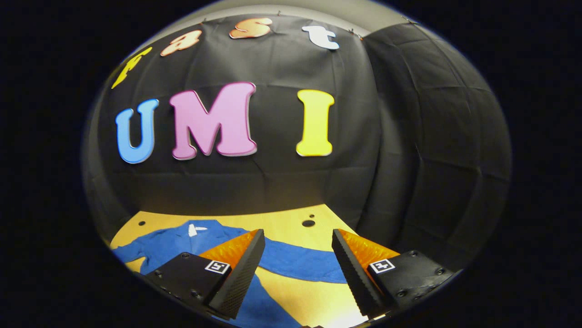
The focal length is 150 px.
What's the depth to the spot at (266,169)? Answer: approx. 588 mm
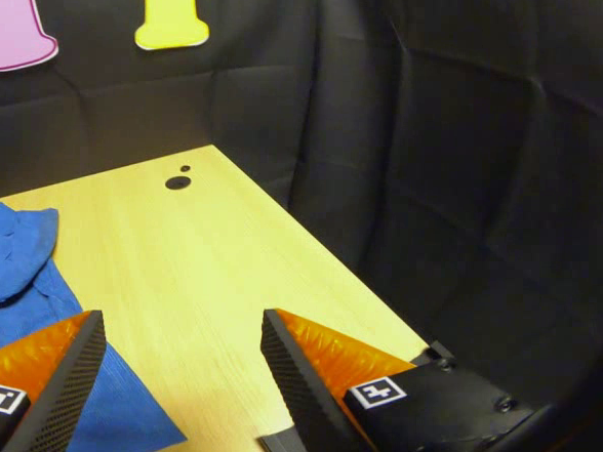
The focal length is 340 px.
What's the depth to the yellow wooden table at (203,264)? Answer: approx. 471 mm
